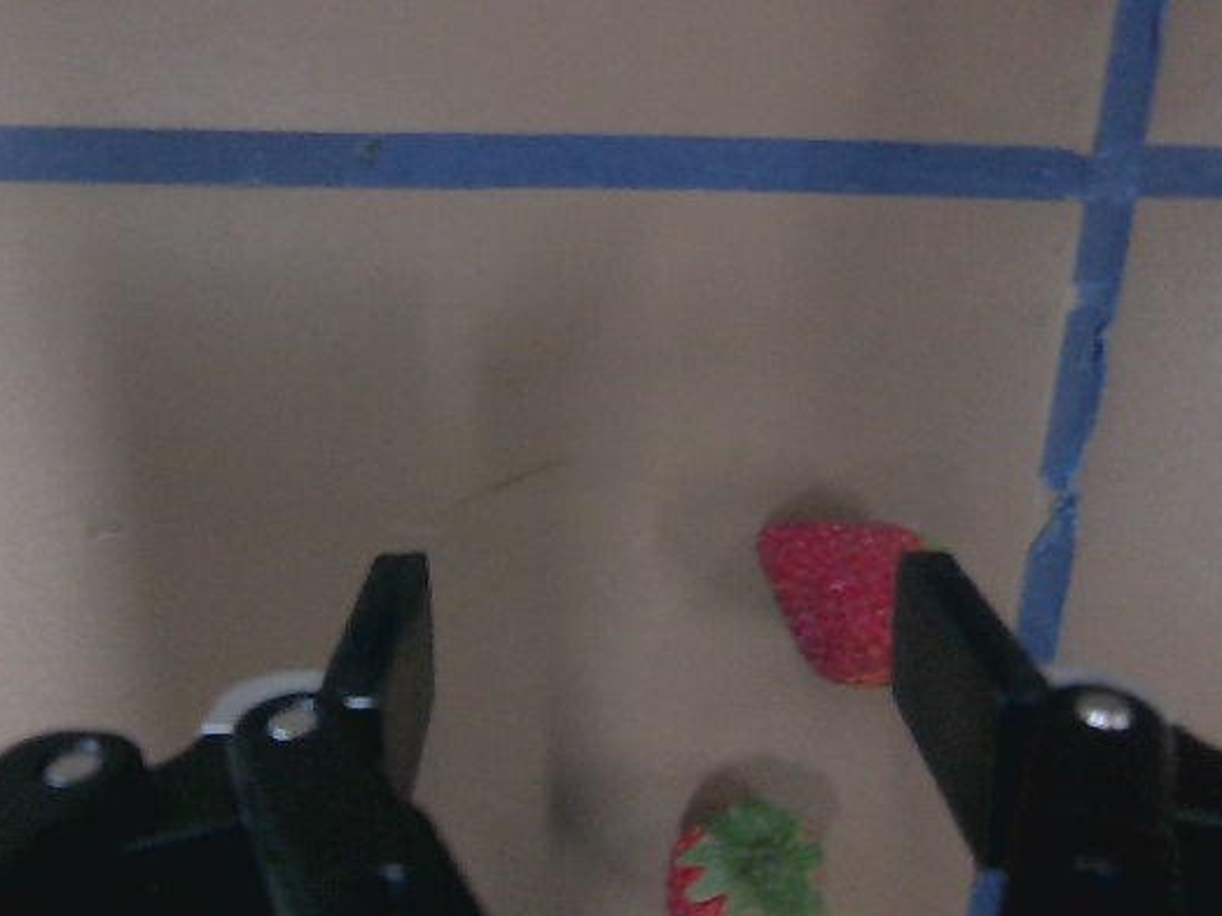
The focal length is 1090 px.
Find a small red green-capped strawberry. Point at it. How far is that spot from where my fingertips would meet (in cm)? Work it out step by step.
Where the fingertips would meet: at (662, 616), depth ~ 15.9 cm
Small red green-capped strawberry: at (748, 863), depth ~ 21.5 cm
Forward = object depth - fingertip depth = 21.5 - 15.9 = 5.6 cm
Right of the fingertips ~ 2.1 cm
Down from the fingertips ~ 6.2 cm
Straight-line distance = sqrt(forward**2 + right**2 + down**2) = sqrt(5.6**2 + 2.1**2 + 6.2**2) = 8.6 cm
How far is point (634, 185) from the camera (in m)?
0.198
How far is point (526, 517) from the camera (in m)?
0.213
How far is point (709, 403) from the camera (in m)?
0.209
